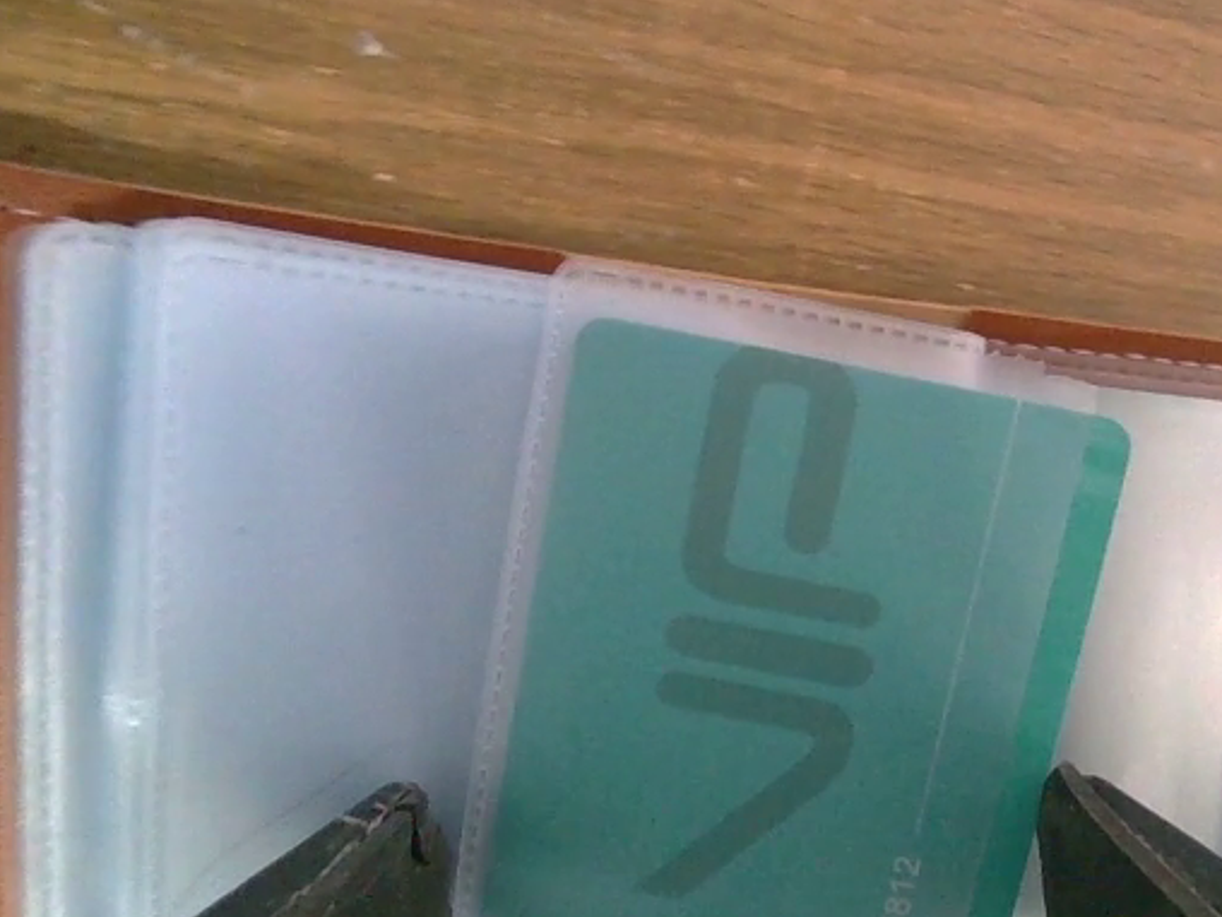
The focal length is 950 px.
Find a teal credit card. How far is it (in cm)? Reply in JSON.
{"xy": [811, 605], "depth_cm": 9.0}
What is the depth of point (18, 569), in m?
0.089
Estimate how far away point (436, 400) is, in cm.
9.1
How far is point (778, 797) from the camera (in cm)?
9.2
